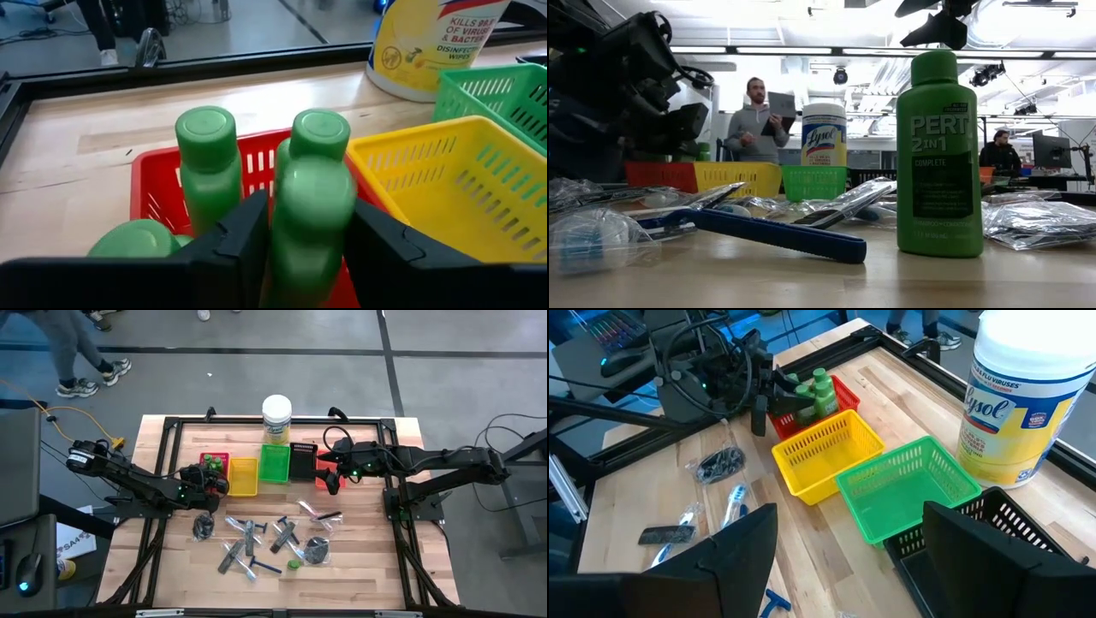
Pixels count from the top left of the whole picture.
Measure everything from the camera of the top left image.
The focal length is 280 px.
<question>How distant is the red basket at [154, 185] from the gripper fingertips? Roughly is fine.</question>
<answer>Something like 4 in.</answer>
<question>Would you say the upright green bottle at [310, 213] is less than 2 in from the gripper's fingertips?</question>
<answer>yes</answer>
